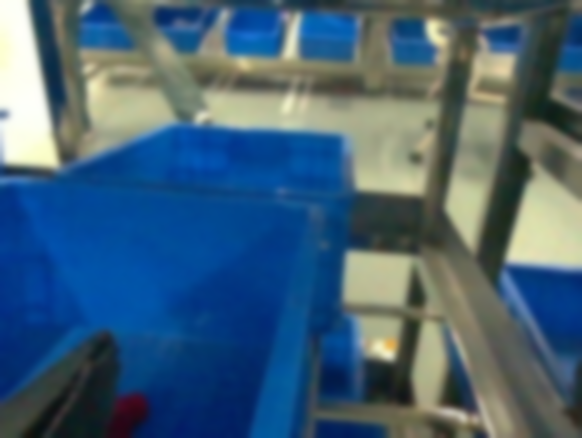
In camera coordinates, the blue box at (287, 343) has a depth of 286 millimeters.
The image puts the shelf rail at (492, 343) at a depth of 632 millimeters.
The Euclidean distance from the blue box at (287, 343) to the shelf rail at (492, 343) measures 427 millimeters.
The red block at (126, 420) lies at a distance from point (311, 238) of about 206 millimeters.
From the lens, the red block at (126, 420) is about 431 millimeters away.
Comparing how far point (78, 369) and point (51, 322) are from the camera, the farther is point (51, 322).
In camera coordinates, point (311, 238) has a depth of 440 millimeters.
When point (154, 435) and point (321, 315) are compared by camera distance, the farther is point (321, 315).
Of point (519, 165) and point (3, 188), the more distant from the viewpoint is point (519, 165).
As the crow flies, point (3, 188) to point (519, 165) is 745 millimeters.
